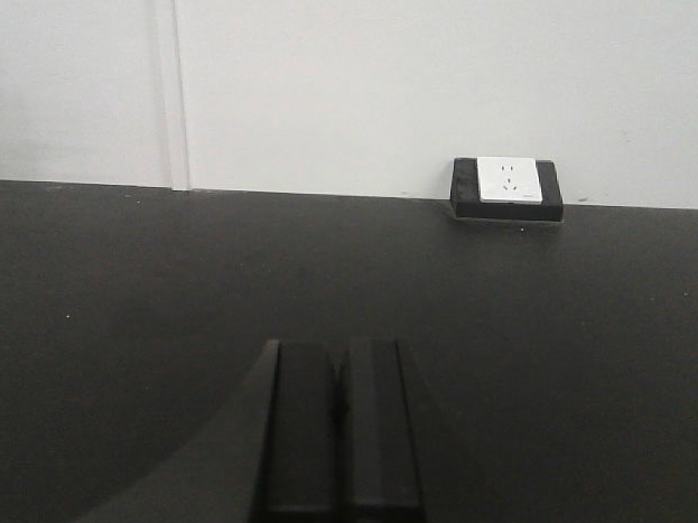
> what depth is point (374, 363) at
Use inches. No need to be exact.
4
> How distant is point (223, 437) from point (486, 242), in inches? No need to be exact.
25
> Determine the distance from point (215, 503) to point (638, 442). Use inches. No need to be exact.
15
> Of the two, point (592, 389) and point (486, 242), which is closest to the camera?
point (592, 389)
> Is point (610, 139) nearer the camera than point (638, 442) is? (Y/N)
N
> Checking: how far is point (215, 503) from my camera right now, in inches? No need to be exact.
3
